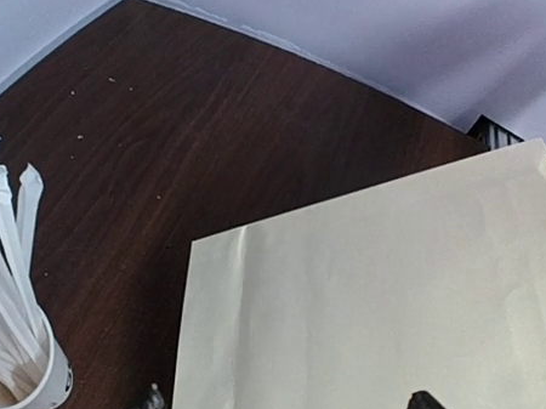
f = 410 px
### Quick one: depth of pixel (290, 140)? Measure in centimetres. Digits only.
53.0

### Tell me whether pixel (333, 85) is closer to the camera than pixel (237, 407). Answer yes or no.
No

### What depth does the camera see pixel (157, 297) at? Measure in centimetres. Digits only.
37.7

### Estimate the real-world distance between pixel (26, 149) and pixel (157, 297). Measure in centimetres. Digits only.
25.3

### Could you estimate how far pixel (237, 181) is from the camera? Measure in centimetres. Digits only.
47.5

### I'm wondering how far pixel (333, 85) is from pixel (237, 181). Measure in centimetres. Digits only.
25.3

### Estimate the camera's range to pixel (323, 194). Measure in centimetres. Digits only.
49.1

